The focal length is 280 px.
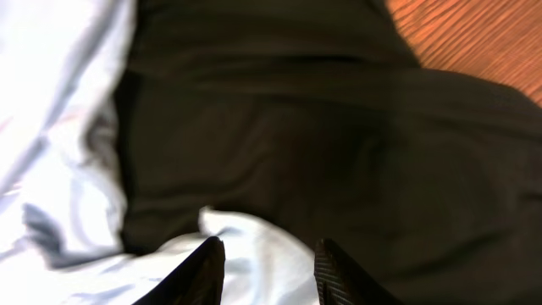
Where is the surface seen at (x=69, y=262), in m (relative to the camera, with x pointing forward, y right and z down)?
(0.265, -0.194, 0.108)

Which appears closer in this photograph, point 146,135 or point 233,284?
point 233,284

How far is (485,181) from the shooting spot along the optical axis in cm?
23.7

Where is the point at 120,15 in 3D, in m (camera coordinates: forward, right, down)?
(0.226, -0.123, -0.113)

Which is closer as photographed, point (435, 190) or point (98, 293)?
point (435, 190)

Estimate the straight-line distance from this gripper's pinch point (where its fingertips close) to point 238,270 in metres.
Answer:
0.152

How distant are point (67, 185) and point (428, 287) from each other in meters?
0.339

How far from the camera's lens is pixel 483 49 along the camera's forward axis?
215 mm

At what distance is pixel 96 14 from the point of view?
22.3cm

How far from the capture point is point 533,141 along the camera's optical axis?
228 mm

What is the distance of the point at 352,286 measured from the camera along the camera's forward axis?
6.1cm

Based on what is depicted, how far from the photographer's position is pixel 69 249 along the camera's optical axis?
0.263 meters

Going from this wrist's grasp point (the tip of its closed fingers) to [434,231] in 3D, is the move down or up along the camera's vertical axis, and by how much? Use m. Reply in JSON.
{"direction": "down", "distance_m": 0.036}

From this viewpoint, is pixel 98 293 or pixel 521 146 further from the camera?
pixel 98 293

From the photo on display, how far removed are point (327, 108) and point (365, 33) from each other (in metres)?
0.067

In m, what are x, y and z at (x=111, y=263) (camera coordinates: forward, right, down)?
(0.260, -0.150, 0.107)

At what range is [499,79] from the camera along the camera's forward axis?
219mm

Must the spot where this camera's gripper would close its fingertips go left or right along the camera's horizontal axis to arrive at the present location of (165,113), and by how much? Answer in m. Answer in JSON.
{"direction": "left", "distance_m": 0.095}

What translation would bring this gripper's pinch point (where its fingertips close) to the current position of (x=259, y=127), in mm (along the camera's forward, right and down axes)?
(151, -8, -56)

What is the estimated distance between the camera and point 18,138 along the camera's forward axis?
24.8cm

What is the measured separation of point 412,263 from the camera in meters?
0.238

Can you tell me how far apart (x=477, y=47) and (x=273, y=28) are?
0.533ft

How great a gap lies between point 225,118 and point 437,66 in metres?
0.181

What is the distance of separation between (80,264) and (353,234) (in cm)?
26.1

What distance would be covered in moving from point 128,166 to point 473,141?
1.022 ft
